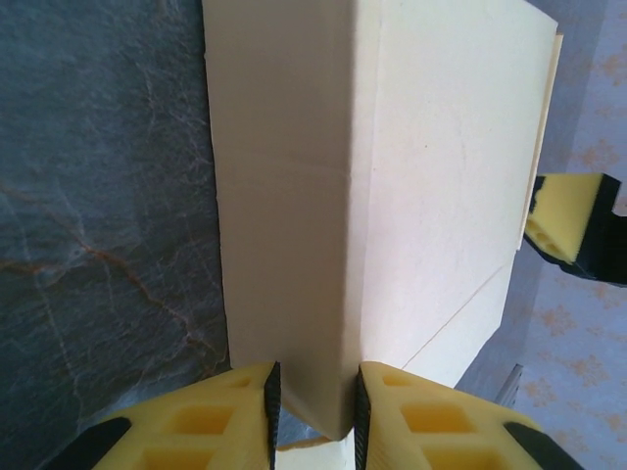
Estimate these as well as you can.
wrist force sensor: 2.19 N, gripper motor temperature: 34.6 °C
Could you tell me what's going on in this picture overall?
A close-up view looks down on a pale, cream-coloured box-like object lying on a dark, veined surface that resembles stone. Yellow and black gripper fingers reach in from the bottom edge, and another yellow and black piece shows at the right. Along the right side there is also a pale surface with a faint orange-brown floral pattern.
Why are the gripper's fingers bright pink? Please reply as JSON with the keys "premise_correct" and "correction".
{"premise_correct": false, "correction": "The gripper's fingers are yellow and black, not bright pink."}
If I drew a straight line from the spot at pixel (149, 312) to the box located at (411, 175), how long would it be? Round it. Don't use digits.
Seven centimetres
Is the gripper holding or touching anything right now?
Its fingers are at the edge of the pale box-like object and seem to be touching it, though a firm grip isn't clear.
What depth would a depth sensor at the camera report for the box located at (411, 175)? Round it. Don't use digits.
Nine centimetres
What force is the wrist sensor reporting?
2.19 N
